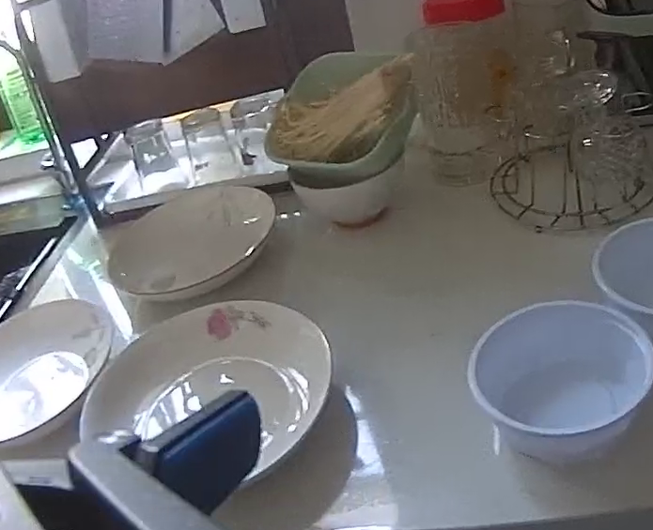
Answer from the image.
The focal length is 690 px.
The range from the camera to the point at column 399, row 34 is 32 inches.
The actual distance between the point at column 568, row 432 and the point at column 439, row 411 is close to 5 inches.
The range from the camera to the point at column 439, row 411 is 19 inches.
Looking through the camera, the point at column 468, row 132 is about 28 inches away.
Between the point at column 621, row 478 and the point at column 334, row 408, the one that comes first in depth is the point at column 621, row 478.
In camera coordinates, the point at column 568, row 432 has a depth of 15 inches.
The distance from the camera to the point at column 556, row 514 is 15 inches.
As the crow flies, the point at column 468, row 132 to the point at column 334, row 408 is 13 inches.
